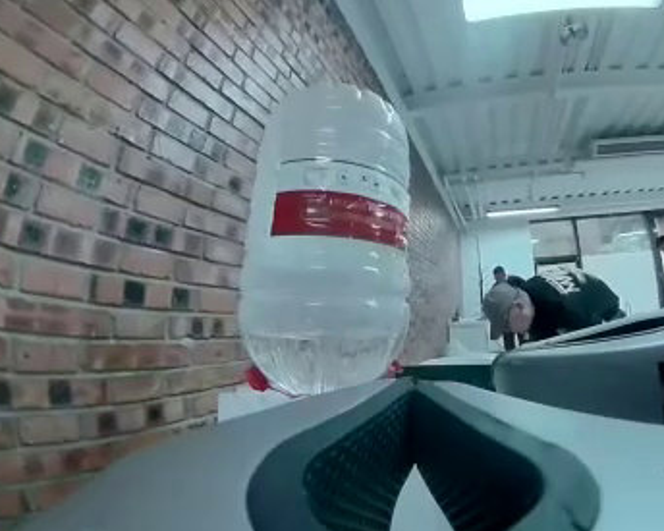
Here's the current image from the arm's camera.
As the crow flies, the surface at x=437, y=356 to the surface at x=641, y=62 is 3.47 meters.
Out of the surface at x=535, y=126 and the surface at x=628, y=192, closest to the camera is the surface at x=535, y=126.
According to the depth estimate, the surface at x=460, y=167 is 3.50 meters from the camera.
